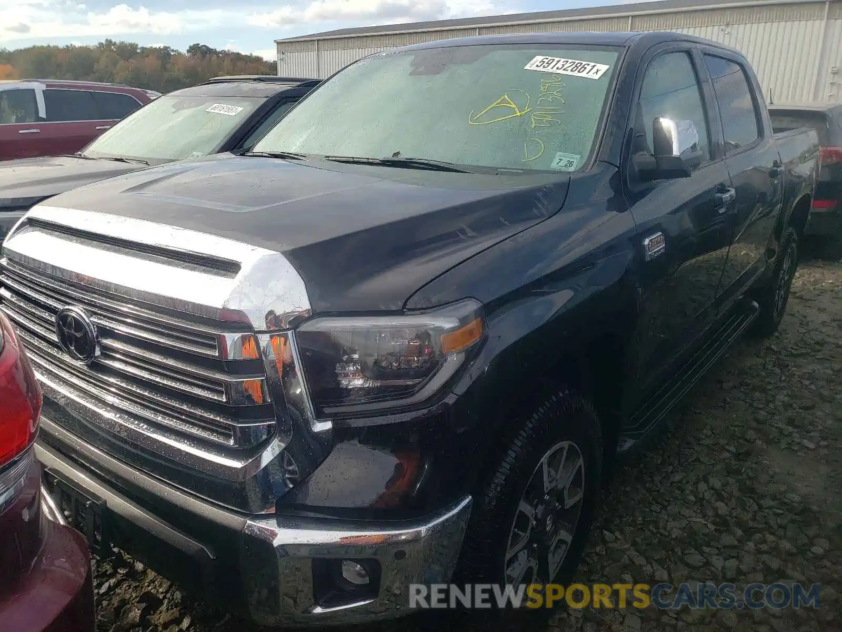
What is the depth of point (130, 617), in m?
2.38
